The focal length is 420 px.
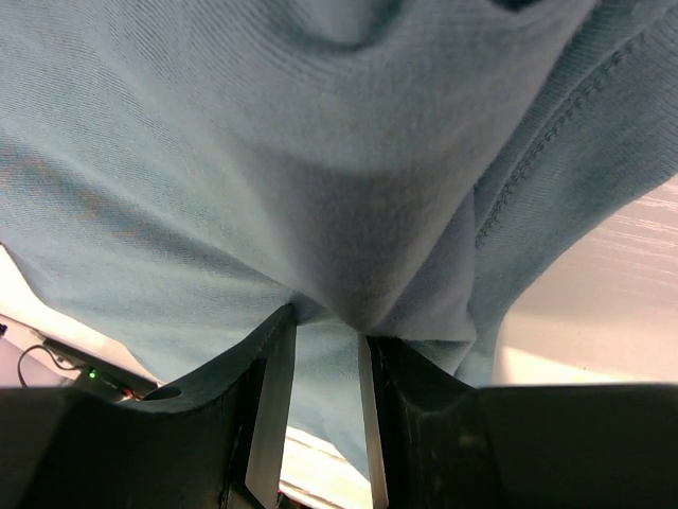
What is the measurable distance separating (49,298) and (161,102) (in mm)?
170

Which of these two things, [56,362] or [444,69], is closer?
[444,69]

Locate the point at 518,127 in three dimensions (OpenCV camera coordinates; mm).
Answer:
(39, -28, 91)

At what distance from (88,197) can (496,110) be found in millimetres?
152

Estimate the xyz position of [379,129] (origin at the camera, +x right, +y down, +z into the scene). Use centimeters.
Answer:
(0.8, -2.5, 8.3)

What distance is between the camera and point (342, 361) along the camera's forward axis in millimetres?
177

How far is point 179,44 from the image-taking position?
8.6cm

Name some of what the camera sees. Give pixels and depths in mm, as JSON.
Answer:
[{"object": "grey-blue tee", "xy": [265, 159], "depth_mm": 98}]

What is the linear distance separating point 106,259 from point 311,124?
5.41 inches

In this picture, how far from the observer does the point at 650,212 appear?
0.293 ft

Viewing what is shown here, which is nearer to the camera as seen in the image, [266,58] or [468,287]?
[266,58]

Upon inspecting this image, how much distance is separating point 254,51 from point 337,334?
0.110 meters

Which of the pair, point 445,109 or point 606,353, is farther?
point 606,353

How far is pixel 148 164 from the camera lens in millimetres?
138

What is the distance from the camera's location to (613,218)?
98 millimetres

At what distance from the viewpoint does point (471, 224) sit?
4.44 inches

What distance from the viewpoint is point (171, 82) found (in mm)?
97

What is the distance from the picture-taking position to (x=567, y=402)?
0.032 metres
